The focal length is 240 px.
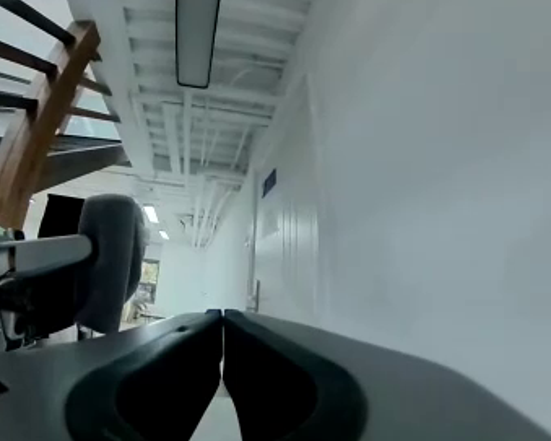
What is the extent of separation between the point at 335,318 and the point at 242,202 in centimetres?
188.5

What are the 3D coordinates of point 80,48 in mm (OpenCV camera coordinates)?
(-943, -852, 794)

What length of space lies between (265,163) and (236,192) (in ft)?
4.14

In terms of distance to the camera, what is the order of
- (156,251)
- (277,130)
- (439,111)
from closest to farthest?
(439,111)
(277,130)
(156,251)

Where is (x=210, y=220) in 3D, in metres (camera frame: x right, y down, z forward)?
(-1.108, 0.014, 4.135)

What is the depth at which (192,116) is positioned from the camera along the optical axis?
66.90 inches

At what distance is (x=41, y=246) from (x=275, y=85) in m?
1.92

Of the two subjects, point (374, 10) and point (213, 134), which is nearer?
point (374, 10)

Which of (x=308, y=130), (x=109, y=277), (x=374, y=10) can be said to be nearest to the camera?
(x=109, y=277)

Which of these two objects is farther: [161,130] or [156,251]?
[156,251]

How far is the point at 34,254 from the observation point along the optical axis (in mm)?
157

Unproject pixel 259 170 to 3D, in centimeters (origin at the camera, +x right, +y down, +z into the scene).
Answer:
(-12.8, -41.6, 201.3)

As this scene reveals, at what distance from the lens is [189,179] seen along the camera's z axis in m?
2.82

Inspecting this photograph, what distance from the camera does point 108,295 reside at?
212 millimetres

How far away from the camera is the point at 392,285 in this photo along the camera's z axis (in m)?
0.60

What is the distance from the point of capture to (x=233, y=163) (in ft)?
8.92

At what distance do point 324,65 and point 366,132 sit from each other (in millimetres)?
495

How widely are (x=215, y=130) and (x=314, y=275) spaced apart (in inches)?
66.77

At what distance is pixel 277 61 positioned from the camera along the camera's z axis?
1.52 metres

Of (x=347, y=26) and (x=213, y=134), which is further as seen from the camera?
(x=213, y=134)

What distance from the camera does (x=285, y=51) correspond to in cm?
144.6

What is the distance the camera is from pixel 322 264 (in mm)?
913

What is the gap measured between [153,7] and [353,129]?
1.39m
